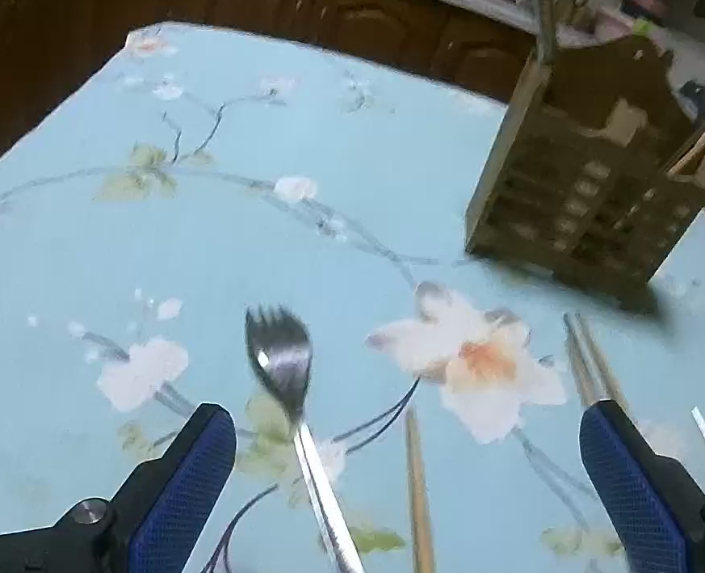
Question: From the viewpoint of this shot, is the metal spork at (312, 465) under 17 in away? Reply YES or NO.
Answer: YES

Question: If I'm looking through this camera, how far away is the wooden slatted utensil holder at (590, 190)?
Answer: Depth: 12.6 in.

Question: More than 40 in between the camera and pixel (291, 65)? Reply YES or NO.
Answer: NO

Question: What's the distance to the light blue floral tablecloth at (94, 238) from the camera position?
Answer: Approximately 11.1 in.

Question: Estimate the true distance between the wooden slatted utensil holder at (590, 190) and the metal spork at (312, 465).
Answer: approx 10.0 in

